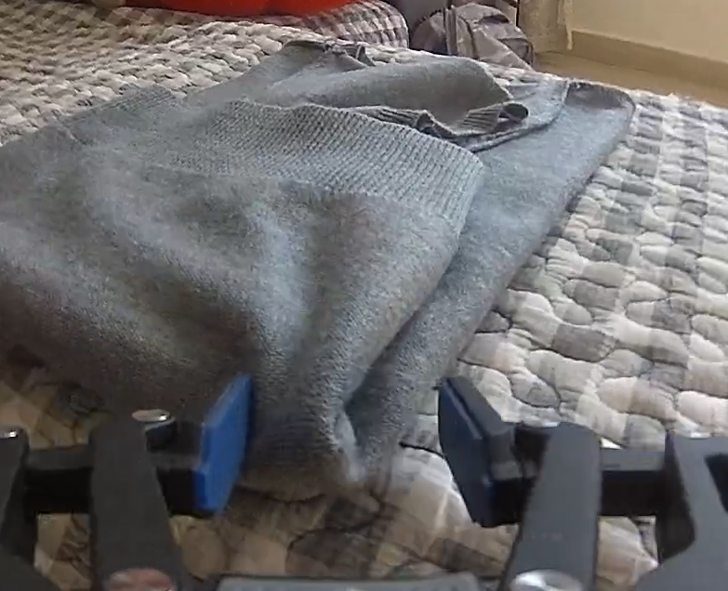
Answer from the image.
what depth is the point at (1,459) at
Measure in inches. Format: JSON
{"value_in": 3.1}
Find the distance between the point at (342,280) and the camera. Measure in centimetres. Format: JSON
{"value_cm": 18.9}
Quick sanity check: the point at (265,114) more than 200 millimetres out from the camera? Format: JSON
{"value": true}
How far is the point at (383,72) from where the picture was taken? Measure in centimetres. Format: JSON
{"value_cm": 35.8}
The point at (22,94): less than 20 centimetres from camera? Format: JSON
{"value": false}
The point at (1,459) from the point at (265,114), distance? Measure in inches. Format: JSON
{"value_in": 9.4}
